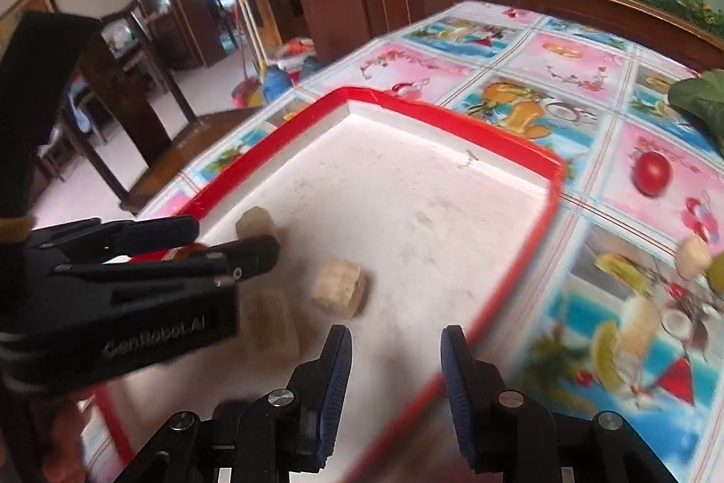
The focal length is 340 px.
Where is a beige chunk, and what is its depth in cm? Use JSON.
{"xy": [339, 288], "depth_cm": 15.9}
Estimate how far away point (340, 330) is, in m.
0.113
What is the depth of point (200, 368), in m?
0.160
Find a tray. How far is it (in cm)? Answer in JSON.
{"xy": [421, 194], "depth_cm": 21.3}
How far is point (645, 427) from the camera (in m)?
0.112
